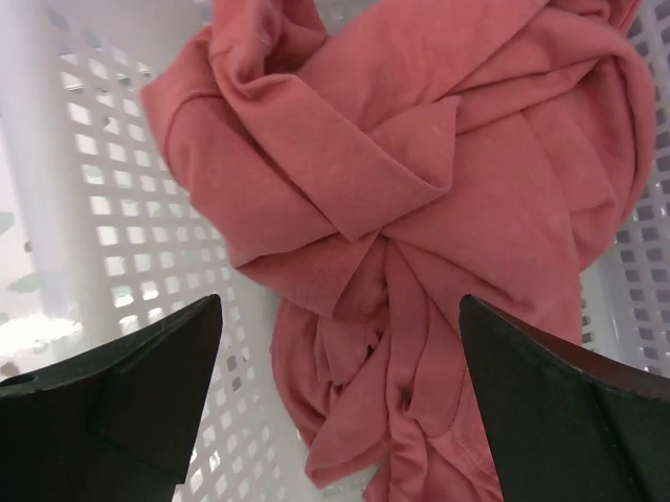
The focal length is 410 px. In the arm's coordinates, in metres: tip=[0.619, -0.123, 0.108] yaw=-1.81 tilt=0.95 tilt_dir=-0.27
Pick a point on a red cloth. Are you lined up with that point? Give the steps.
Red cloth: at (408, 162)
Going straight down, the gripper lands at: (338, 303)
Error right in the picture ≈ 0.028 m
Error up in the picture ≈ 0.056 m
Picture right, in the arm's axes = (cos(yaw), sin(yaw)) = (cos(-1.81), sin(-1.81)) = (-0.237, -0.972)
Picture up, in the arm's axes = (-sin(yaw), cos(yaw)) = (0.972, -0.237)
Move = error right × picture right + error up × picture up = 0.028 × (-0.237, -0.972) + 0.056 × (0.972, -0.237) = (0.048, -0.040) m
Goal = tip + move = (0.619, -0.123) + (0.048, -0.040) = (0.667, -0.163) m
Distance to move = √(0.048² + (-0.040)²) = 0.062 m
Lined up (within 0.02 m)? 0.062 ≥ 0.02, so no
